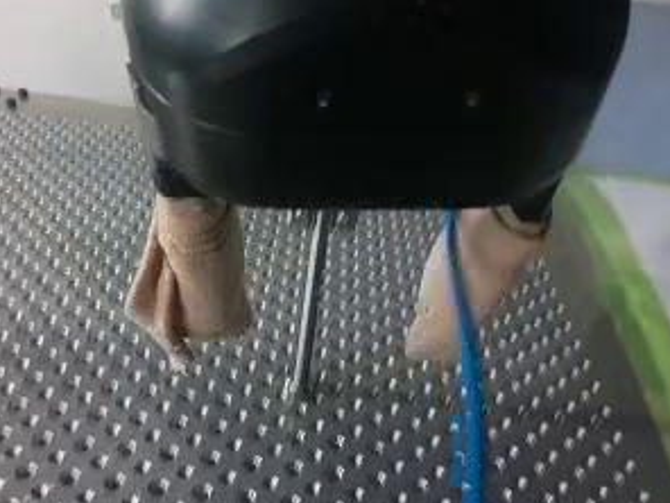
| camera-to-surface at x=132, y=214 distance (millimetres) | 515 |
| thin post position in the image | x=315, y=266 |
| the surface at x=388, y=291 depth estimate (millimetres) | 468 |
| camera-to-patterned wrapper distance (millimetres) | Can't see any patterned wrapper |
